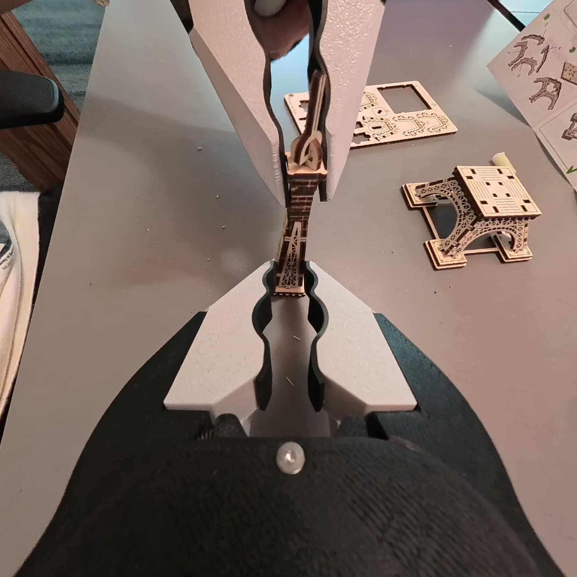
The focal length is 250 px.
Roughly how much farther back than the wooden tower spire located at 293,228 is the instruction sheet located at 548,67?
Answer:
5.0 inches
Looking at this photo, is the spot at 269,185 farther from the camera than the counter located at 156,215? (Y/N)
Answer:
N
Say which is more distant from the camera: the spot at 283,325 or the spot at 422,195.
Answer:
The spot at 422,195
Tell me how far into the scene the spot at 344,233 sits, measured from the camera.
Answer:
7.7 inches
